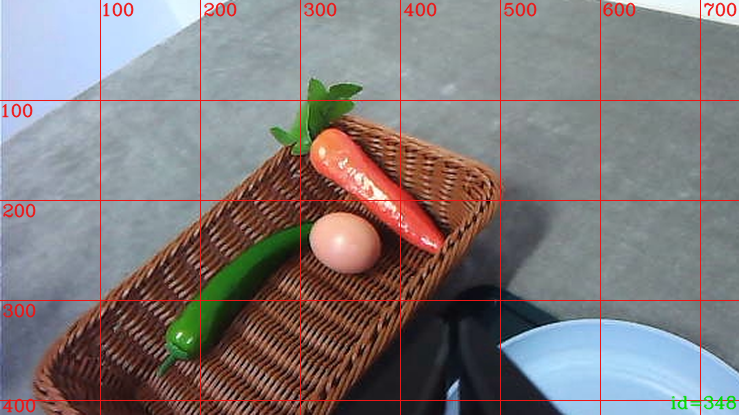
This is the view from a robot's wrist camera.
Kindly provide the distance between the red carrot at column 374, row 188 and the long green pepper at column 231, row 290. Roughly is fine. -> Approximately 12 centimetres
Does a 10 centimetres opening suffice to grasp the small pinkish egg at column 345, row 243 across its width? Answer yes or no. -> Yes
